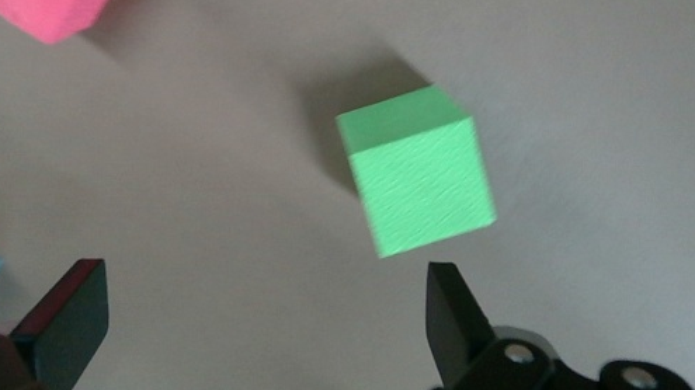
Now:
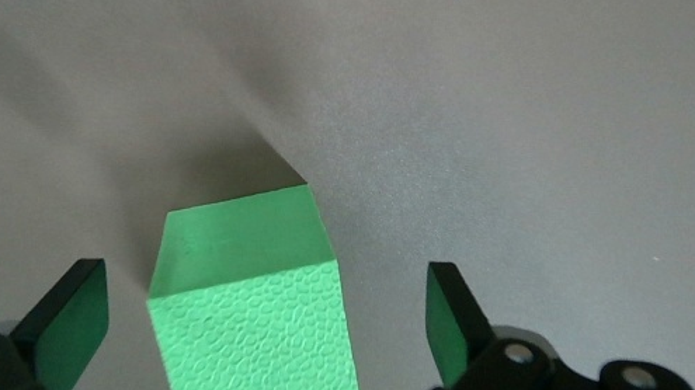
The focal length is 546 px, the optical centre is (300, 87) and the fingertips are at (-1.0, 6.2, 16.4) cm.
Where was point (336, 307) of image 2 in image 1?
[472, 151]
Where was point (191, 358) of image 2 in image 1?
[380, 192]
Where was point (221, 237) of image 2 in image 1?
[383, 121]
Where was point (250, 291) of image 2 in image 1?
[413, 144]
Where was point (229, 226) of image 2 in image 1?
[388, 112]
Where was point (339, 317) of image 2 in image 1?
[474, 158]
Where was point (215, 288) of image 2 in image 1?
[391, 144]
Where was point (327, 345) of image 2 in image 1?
[468, 178]
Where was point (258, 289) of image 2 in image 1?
[418, 143]
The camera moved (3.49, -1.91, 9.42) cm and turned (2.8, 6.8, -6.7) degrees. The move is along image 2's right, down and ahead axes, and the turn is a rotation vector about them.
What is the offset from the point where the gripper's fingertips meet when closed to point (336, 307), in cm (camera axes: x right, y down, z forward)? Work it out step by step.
In image 1: (472, 151)
Lens distortion: small
With the camera's turn undone = (472, 151) rotated by (-2.8, -6.8, 6.7) degrees = (394, 192)
Disparity in y = 192 - 307 = -115 px
Pixels from centre = 192 - 87 = 105 px
Depth = (focal length · move down - pixels from centre · move ahead) / disparity = (546 · (-1.91) - 105 · 9.42) / (-115) = (-1042.86 - 989.1) / (-115) = -2031.96 / (-115) = 17.7 cm
Right of the camera = (x - centre x) · depth / focal length = (336 - 300) · 17.7 / 546 = 1.2 cm
Down from the camera = (y - centre y) · depth / focal length = (307 - 87) · 17.7 / 546 = 7.1 cm
Offset = (right, down, depth) - fingertips = (1.2, 7.1, 17.7) - (-1.0, 6.2, 16.4) = (2.2, 0.9, 1.3) cm
Would closing now pinch that exact spot? maybe
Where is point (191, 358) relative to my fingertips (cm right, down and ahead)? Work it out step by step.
In image 1: (380, 192)
Lens distortion: small
With the camera's turn undone = (380, 192) rotated by (-2.8, -6.8, 6.7) degrees = (301, 224)
Disparity in y = 224 - 358 = -134 px
Pixels from centre = 224 - 87 = 137 px
Depth = (focal length · move down - pixels from centre · move ahead) / disparity = (546 · (-1.91) - 137 · 9.42) / (-134) = (-1042.86 - 1290.54) / (-134) = -2333.4 / (-134) = 17.4 cm
Right of the camera = (x - centre x) · depth / focal length = (191 - 300) · 17.4 / 546 = -3.5 cm
Down from the camera = (y - centre y) · depth / focal length = (358 - 87) · 17.4 / 546 = 8.6 cm
Offset = (right, down, depth) - fingertips = (-3.5, 8.6, 17.4) - (-1.0, 6.2, 16.4) = (-2.5, 2.4, 1.0) cm
Would closing now pinch that exact spot? no
